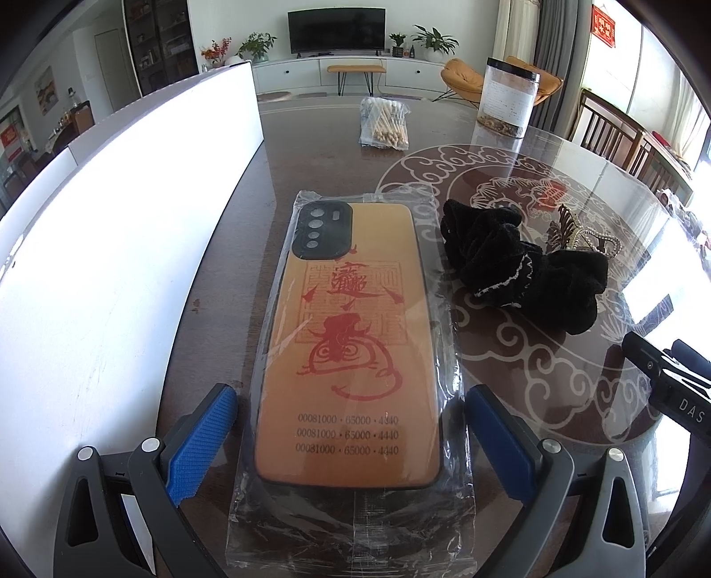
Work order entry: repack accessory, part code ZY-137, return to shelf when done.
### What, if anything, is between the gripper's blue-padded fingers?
A phone case in clear plastic wrap

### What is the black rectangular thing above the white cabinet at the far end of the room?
A television

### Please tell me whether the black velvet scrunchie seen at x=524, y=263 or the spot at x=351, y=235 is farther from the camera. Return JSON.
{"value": "spot at x=351, y=235"}

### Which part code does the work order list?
ZY-137

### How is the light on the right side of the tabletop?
Bright light reflects off the glossy tabletop there, leaving a strong glare.

